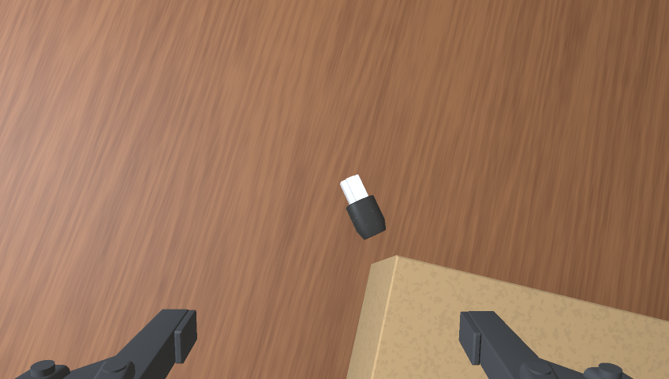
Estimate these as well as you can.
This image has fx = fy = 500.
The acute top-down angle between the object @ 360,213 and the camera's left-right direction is 65 deg.
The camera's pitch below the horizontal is 78 deg.
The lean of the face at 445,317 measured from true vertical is 90 deg.
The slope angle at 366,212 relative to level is 0 deg.
